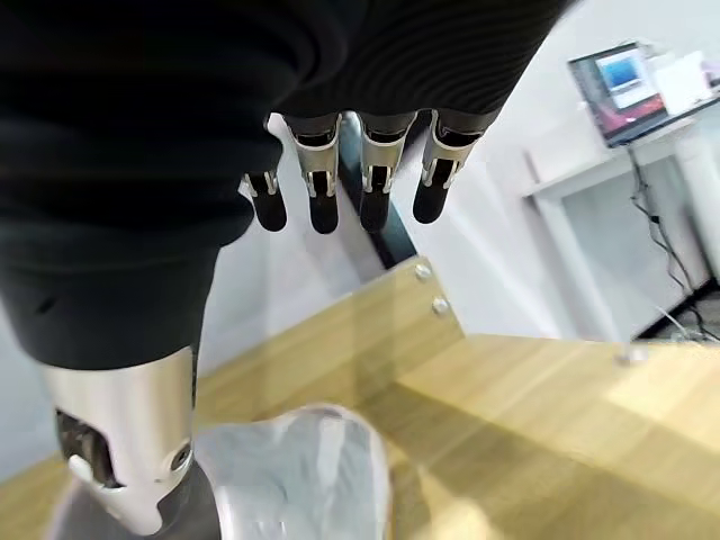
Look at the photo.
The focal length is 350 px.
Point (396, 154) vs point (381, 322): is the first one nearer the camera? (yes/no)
Yes.
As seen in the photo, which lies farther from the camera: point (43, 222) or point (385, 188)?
point (385, 188)
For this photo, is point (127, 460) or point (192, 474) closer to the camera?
point (127, 460)
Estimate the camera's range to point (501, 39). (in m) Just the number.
0.063
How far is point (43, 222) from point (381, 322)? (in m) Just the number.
0.392
